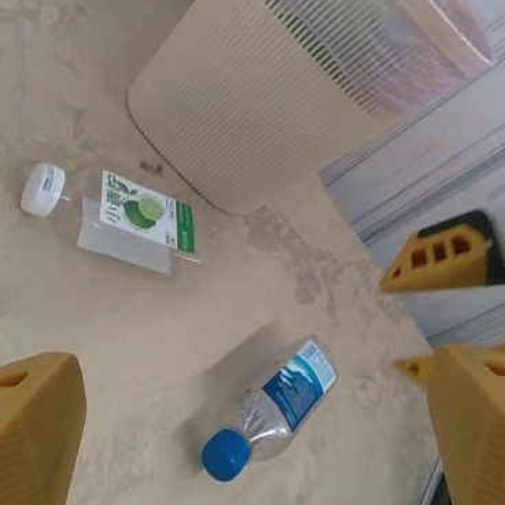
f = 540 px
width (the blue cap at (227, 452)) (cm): 3.4
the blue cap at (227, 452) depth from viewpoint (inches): 14.7
